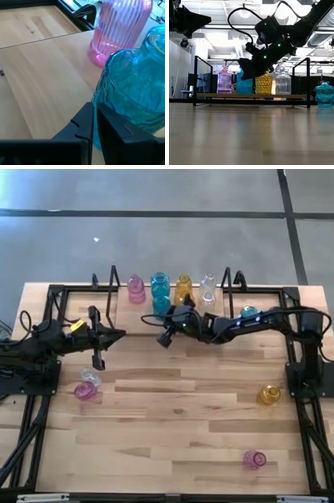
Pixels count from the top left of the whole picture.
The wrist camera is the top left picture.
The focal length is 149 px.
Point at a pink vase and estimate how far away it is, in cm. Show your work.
Position in the image: (119, 23)
Edges: (97, 25), (138, 37)
Apparent size = sqrt((138 - 97)^2 + (37 - 25)^2) = 43 px
Real size: about 5.6 cm
Distance = focal length * real size / apparent size = 149 * 5.6 / 43 = 19.4 cm
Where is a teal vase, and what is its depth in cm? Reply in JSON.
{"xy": [148, 87], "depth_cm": 9.5}
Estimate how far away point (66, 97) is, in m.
0.181
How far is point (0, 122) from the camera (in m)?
0.190
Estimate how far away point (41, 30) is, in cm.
33.9
